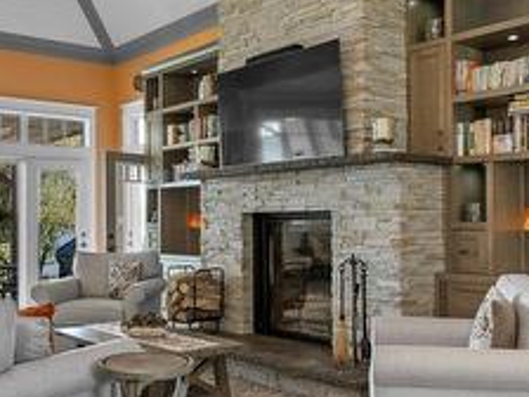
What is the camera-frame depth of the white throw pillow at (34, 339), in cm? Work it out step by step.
Edges: (33, 317), (33, 361)
True size parallel to the image plane ≈ 19.4 cm
Apparent size = 361 - 317 = 44 px
Focal length ≈ 650 px
Distance from the camera = focal length * true size / apparent size = 650 * 19.4 / 44 = 286.6 cm
